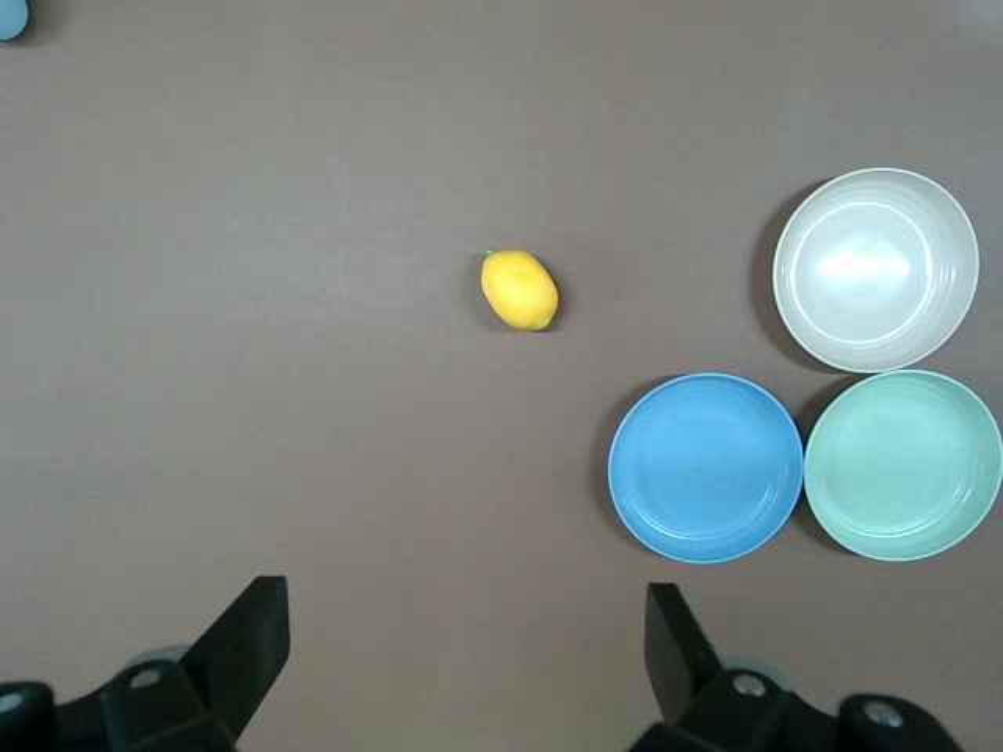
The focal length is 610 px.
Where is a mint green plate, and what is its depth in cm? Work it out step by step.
Pixel: (903, 455)
Edge pixels: (903, 370), (903, 560)
Size in the image = 560 − 370 = 190 px
Real size ≈ 19.7 cm
Depth = focal length × real size / size in the image = 610 × 19.7 / 190 = 63.2 cm
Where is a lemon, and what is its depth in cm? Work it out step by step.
Pixel: (521, 290)
Edge pixels: (519, 249), (519, 328)
Size in the image = 328 − 249 = 79 px
Real size ≈ 7.4 cm
Depth = focal length × real size / size in the image = 610 × 7.4 / 79 = 57.1 cm
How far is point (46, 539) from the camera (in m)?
0.676
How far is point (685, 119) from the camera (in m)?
0.602
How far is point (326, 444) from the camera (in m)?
0.653
